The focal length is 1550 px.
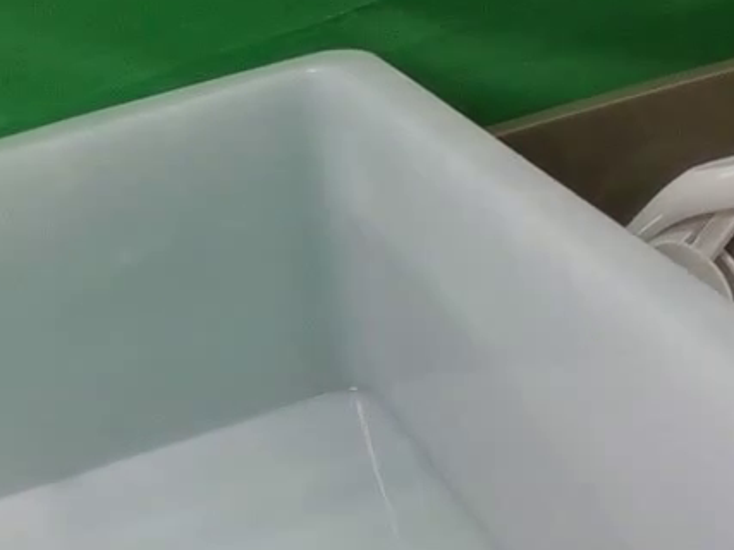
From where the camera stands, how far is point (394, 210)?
57.4 centimetres

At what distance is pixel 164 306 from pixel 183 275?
15 millimetres

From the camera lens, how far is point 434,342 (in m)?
0.564

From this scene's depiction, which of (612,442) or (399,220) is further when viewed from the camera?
(399,220)

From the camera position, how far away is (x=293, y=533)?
58.4 cm

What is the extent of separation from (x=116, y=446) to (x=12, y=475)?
0.045 m

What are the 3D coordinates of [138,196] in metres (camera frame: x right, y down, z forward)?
(-0.090, -0.031, 0.610)

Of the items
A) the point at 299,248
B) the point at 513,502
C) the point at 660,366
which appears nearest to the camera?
the point at 660,366

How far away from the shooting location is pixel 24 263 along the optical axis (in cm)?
60.6

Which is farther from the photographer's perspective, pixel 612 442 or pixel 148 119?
pixel 148 119

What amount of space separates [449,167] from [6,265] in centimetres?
19.3

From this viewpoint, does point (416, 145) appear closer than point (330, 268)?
Yes

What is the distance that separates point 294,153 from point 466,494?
0.156 meters

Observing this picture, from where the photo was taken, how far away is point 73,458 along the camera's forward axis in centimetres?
64.3

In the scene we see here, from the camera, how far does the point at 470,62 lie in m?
0.678

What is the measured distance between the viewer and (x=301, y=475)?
62.0cm

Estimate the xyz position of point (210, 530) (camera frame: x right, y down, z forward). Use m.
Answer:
(-0.060, 0.099, 0.596)

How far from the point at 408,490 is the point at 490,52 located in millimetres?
201

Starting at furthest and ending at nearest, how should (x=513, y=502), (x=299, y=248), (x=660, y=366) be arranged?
(x=299, y=248), (x=513, y=502), (x=660, y=366)

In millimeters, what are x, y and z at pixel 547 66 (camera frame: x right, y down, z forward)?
(78, -91, 691)

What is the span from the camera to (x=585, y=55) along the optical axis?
69.5 centimetres

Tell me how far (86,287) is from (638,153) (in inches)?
10.05

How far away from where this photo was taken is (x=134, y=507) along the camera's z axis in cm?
61.8
